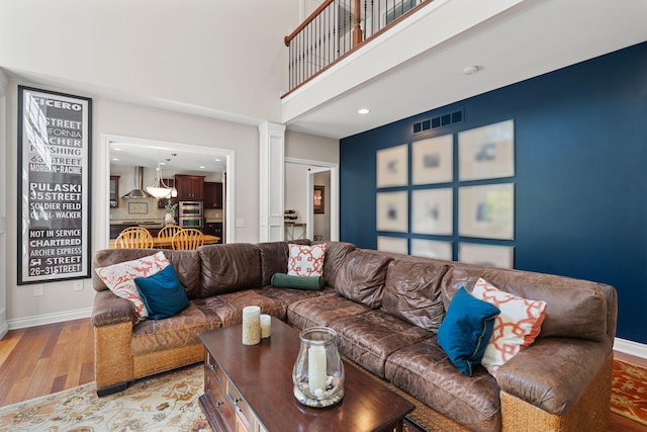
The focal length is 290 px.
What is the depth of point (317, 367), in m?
1.200
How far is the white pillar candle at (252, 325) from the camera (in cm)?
174.7
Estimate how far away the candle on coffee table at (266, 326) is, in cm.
184.7
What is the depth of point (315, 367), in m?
1.214
